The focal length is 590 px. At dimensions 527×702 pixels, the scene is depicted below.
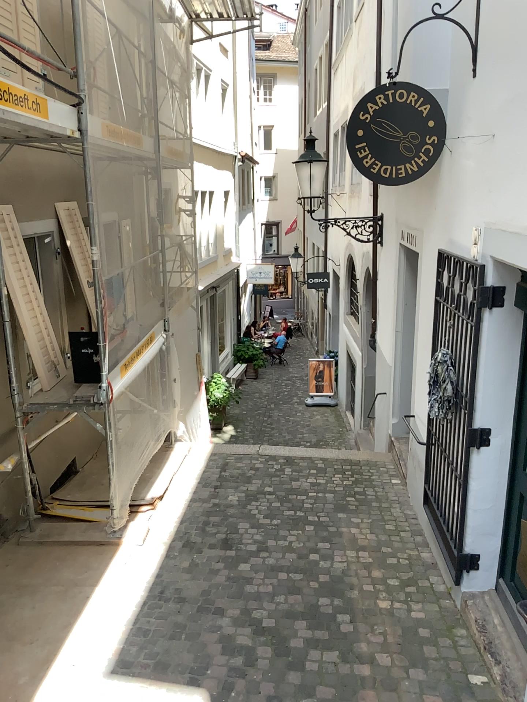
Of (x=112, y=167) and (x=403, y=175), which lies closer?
(x=403, y=175)

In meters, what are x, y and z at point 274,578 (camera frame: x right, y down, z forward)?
(0.07, 1.65, 4.21)

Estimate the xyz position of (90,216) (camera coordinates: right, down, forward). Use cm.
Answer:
(-135, -103, 456)

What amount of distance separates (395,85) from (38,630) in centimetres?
394

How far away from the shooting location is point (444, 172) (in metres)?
4.16

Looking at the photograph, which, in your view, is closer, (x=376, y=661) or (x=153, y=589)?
(x=376, y=661)

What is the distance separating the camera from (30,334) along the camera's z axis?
4.78 m

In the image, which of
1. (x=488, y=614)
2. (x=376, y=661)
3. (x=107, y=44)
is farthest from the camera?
(x=107, y=44)

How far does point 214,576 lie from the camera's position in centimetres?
423

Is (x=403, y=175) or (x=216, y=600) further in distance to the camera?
(x=216, y=600)

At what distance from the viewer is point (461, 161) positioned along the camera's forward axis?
385 centimetres

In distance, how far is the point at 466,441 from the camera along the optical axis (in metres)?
3.56

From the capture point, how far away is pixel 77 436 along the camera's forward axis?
16.0 feet

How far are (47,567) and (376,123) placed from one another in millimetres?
3812

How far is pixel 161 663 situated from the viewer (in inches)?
128

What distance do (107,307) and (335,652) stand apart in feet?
9.84

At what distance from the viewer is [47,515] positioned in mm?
4969

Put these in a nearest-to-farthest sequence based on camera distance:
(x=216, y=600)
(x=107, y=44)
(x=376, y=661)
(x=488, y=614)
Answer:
(x=376, y=661) < (x=488, y=614) < (x=216, y=600) < (x=107, y=44)

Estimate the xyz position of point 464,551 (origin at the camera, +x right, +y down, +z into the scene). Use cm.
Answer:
(129, 131, 380)

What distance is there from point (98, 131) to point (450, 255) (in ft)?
8.95

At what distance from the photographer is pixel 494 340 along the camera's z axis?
332cm

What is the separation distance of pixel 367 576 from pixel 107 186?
11.6 feet

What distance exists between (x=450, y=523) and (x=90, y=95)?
3.92m
